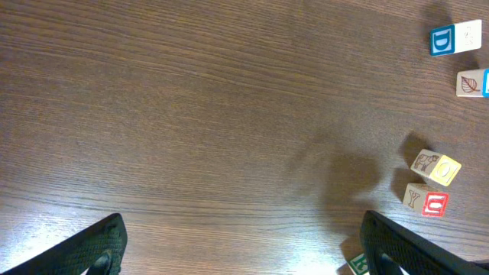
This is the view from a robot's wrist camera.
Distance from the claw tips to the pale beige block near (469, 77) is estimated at three hundred forty millimetres.
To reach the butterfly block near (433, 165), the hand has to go right.
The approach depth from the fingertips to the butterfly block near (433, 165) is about one hundred seventy-five millimetres.
